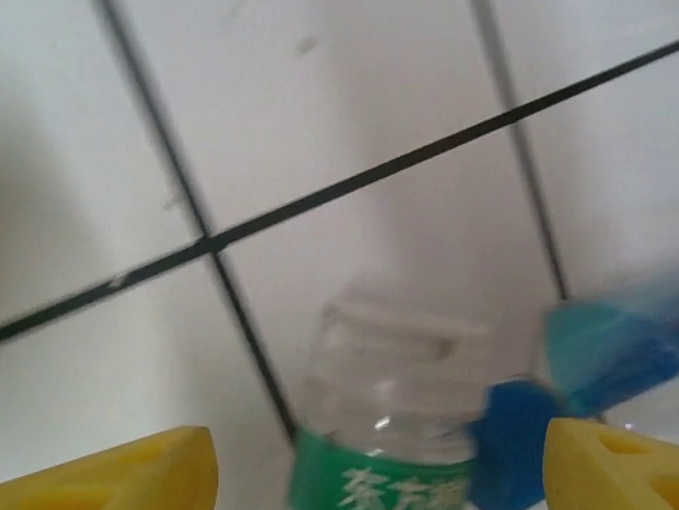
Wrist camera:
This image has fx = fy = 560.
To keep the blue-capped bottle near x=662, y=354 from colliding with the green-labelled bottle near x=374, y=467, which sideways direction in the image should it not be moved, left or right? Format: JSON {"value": "left"}
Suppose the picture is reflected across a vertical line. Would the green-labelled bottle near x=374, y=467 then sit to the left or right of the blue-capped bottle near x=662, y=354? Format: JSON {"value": "right"}
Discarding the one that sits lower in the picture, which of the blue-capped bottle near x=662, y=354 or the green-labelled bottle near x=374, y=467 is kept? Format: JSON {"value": "the blue-capped bottle"}
